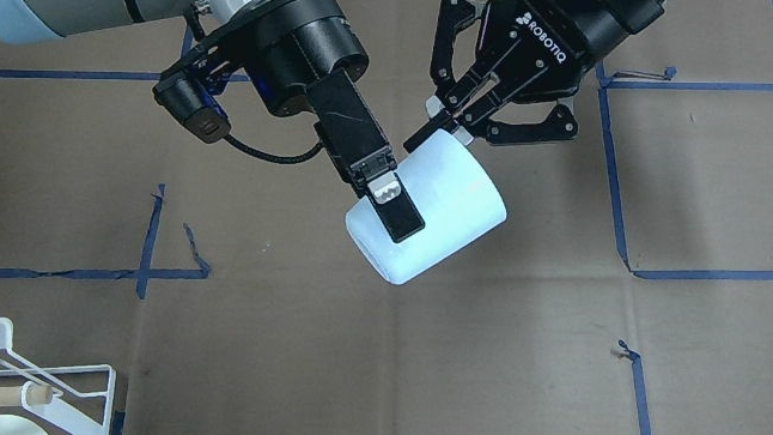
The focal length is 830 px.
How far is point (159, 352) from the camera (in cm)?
80.1
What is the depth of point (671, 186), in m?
0.919
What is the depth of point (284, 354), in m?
0.804
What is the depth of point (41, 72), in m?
0.951
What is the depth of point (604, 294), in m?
0.854
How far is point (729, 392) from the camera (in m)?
0.811
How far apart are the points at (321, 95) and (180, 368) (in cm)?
44.0
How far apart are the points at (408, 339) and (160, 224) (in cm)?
28.7
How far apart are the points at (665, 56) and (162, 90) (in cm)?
66.5
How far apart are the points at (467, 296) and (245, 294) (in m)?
0.223
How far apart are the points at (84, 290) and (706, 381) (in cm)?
62.2
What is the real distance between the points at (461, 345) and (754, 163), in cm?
39.4
